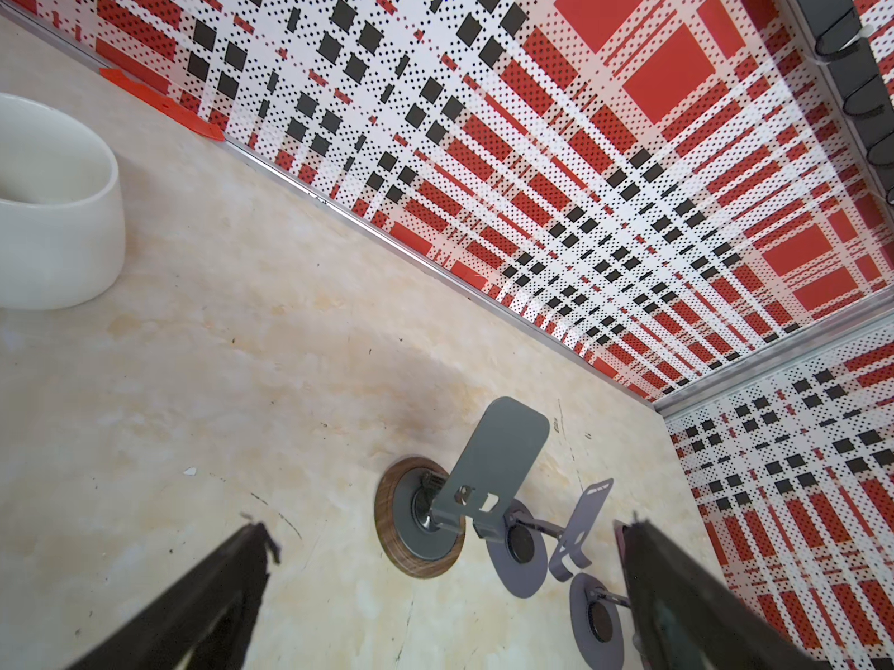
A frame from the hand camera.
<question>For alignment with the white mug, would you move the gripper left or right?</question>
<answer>For alignment with the white mug, the direction of travel is left.</answer>
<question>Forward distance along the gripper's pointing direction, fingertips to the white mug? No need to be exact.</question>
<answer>The forward offset of the white mug from the gripper's fingertips along the tool axis is 5 in.</answer>
